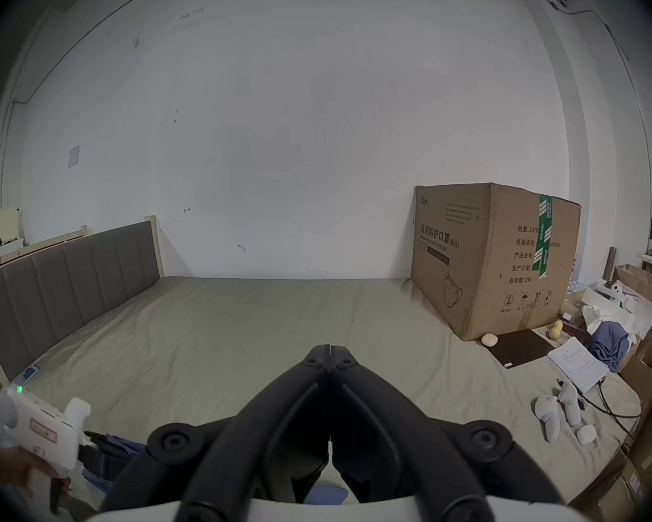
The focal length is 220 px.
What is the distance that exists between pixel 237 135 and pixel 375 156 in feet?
2.392

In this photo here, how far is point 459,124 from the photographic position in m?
0.957

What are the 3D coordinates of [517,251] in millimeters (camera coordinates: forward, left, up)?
(529, -589, 25)

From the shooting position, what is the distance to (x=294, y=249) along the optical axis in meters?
1.182

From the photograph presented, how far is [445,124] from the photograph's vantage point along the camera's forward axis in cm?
96.6

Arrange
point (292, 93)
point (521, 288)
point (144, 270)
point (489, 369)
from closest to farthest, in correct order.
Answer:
point (489, 369) < point (521, 288) < point (292, 93) < point (144, 270)

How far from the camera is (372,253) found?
1187 millimetres

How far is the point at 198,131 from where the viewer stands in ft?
3.264

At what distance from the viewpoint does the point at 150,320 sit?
0.699m

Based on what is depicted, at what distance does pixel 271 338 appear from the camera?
0.679m

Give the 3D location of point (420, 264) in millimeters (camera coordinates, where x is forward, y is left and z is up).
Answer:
(1065, -472, -18)

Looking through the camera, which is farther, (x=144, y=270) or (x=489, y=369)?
(x=144, y=270)

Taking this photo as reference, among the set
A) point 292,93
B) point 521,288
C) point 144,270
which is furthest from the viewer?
point 144,270

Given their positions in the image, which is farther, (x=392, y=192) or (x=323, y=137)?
(x=392, y=192)

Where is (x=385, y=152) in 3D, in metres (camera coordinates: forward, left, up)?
(1.032, -0.302, 0.549)

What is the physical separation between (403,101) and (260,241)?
3.529ft

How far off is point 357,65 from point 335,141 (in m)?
0.470

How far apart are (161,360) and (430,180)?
1.384m

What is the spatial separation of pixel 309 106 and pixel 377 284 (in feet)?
3.195

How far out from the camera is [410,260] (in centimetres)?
119.6

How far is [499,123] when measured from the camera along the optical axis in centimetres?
92.2

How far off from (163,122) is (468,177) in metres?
1.833

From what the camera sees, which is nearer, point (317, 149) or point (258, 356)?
point (258, 356)
